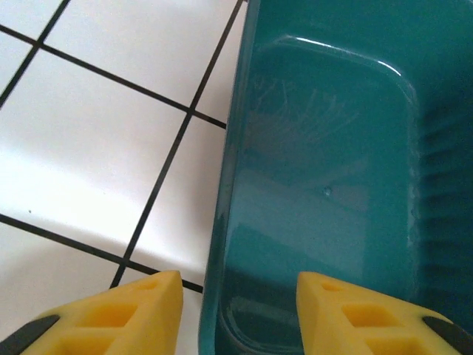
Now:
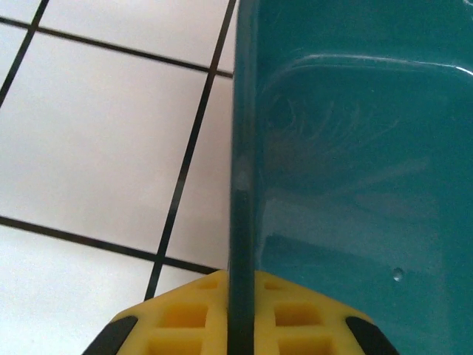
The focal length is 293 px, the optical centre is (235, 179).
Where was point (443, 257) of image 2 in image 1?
[376, 150]
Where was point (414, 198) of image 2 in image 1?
[364, 111]
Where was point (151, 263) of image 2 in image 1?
[185, 113]
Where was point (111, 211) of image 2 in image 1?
[160, 73]
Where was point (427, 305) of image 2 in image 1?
[362, 177]
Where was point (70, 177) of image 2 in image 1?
[131, 44]
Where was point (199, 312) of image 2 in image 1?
on the gripper
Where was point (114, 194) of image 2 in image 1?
[163, 62]
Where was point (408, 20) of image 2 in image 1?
out of view
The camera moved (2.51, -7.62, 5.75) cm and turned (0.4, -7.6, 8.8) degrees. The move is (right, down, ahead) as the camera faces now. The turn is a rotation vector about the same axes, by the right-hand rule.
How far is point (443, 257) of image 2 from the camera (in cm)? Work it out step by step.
Same point in image 1: (376, 150)
Lens distortion: small
Corrected for the turn = (376, 150) rotated by (-0.4, 7.6, -8.8) degrees = (420, 124)
Shift in y = 124 − 257 = -133 px
Pixels from centre = 124 − 179 = -55 px
Depth = (focal length × move down − pixels from centre × move ahead) / shift = (293 × (-7.62) − (-55) × 5.75) / (-133) = (-2232.66 − (-316.25)) / (-133) = -1916.41 / (-133) = 14.4 cm
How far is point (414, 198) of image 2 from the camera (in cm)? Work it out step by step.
Same point in image 1: (364, 111)
Lens distortion: small
Corrected for the turn = (364, 111) rotated by (-0.4, 7.6, -8.8) degrees = (400, 85)
Shift in y = 85 − 198 = -113 px
Pixels from centre = 85 − 179 = -94 px
Depth = (focal length × move down − pixels from centre × move ahead) / shift = (293 × (-7.62) − (-94) × 5.75) / (-113) = (-2232.66 − (-540.5)) / (-113) = -1692.16 / (-113) = 15.0 cm
